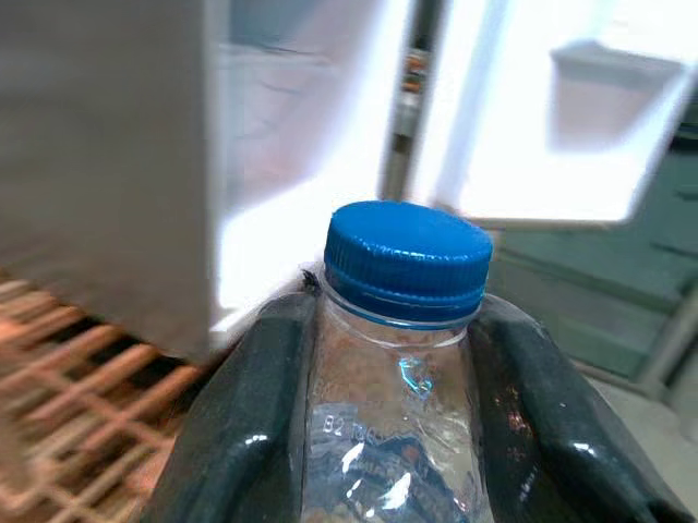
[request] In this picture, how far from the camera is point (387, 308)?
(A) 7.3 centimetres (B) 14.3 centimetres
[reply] A
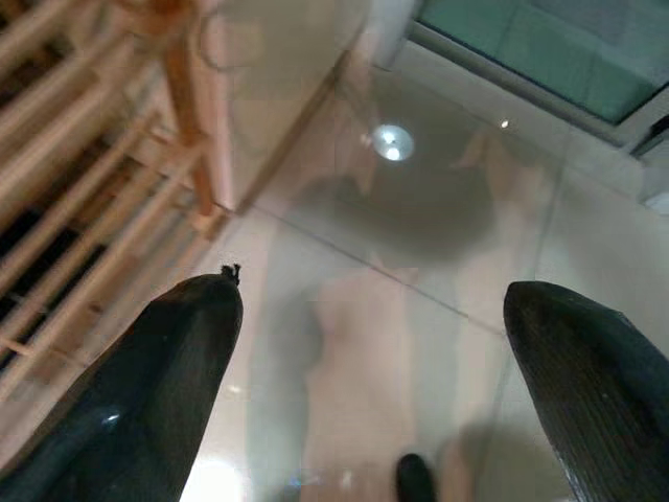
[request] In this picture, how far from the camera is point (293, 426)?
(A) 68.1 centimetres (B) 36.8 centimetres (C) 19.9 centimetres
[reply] A
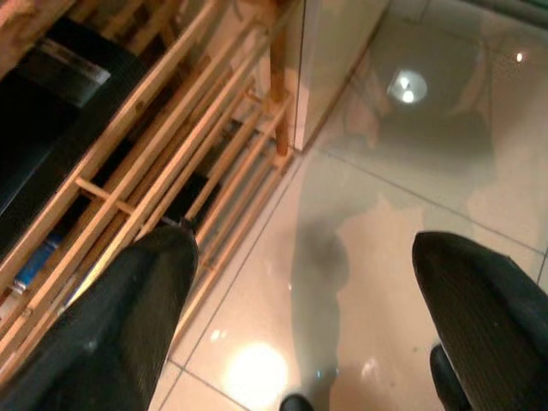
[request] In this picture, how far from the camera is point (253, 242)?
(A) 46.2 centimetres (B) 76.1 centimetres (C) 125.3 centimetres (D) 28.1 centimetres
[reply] B
